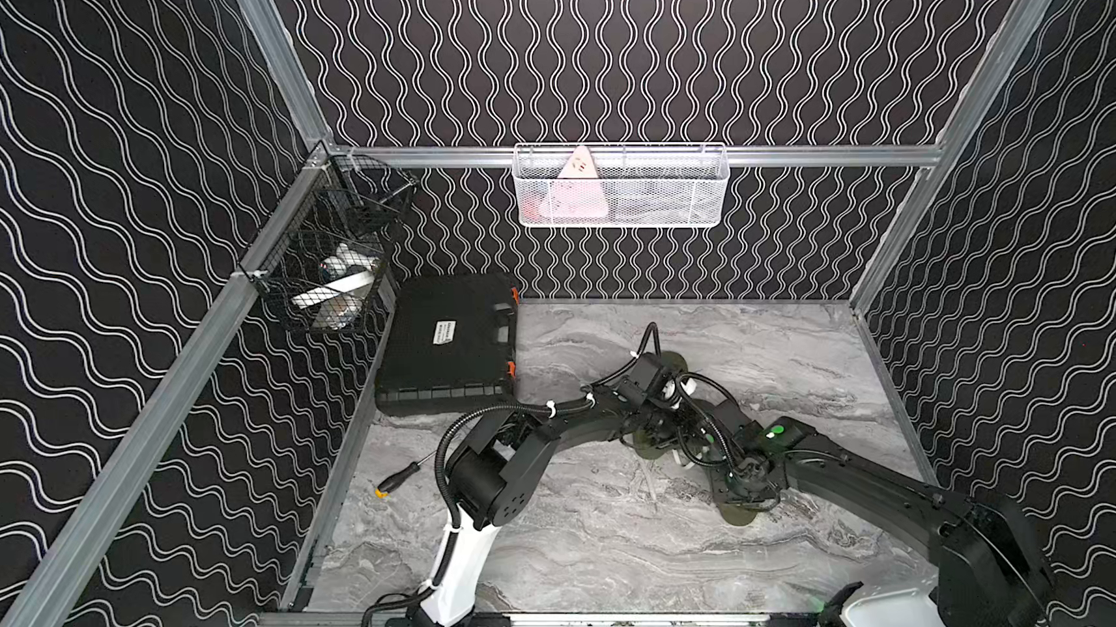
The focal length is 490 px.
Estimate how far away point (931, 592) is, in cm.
49.7
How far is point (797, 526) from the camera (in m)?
0.881
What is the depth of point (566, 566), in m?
0.838
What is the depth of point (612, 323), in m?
1.193
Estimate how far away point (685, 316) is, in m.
1.207
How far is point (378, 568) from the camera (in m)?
0.837
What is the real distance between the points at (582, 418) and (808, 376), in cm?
67.2
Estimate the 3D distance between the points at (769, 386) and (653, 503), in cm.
38.5
